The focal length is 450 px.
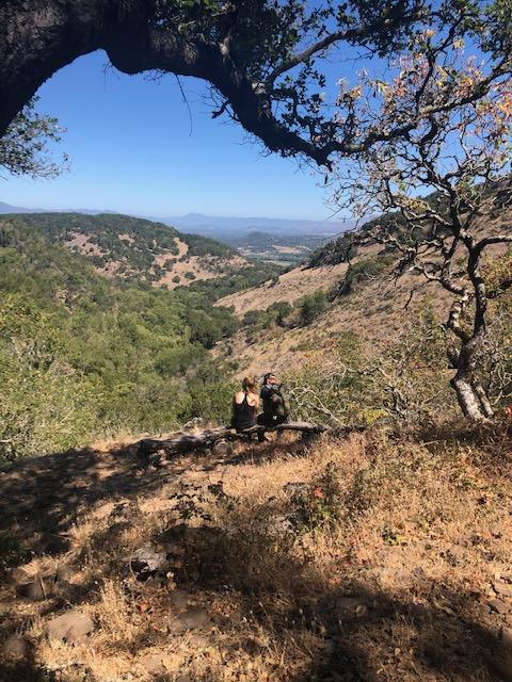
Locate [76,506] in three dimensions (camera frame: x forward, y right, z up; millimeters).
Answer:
(6762, -2696, -2488)

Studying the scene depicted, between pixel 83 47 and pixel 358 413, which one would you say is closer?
pixel 83 47

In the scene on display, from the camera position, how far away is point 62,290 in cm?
7725

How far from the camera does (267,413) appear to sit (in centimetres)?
935

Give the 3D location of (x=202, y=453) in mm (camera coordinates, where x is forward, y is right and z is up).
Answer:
(9000, -1075, -2246)

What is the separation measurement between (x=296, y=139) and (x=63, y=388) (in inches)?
641

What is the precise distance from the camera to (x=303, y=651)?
2.95m

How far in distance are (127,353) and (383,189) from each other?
5621 cm

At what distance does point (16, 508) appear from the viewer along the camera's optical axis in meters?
6.74

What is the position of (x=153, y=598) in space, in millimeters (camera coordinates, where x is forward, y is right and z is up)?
(3807, -869, -2175)

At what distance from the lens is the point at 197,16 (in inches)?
189

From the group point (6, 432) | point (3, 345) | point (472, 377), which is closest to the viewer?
point (472, 377)

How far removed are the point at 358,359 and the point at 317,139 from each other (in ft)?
28.5

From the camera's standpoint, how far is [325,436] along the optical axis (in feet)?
26.8

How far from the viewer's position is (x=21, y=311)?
2072 cm

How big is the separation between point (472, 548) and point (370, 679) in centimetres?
179

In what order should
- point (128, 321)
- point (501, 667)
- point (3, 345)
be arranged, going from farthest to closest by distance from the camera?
point (128, 321) → point (3, 345) → point (501, 667)

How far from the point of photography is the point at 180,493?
6.70 metres

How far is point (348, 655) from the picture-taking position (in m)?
2.87

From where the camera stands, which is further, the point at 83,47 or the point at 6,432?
the point at 6,432

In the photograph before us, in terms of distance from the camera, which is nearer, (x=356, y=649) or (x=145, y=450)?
(x=356, y=649)

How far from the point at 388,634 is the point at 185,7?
5937 millimetres

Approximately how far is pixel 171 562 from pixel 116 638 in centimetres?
86
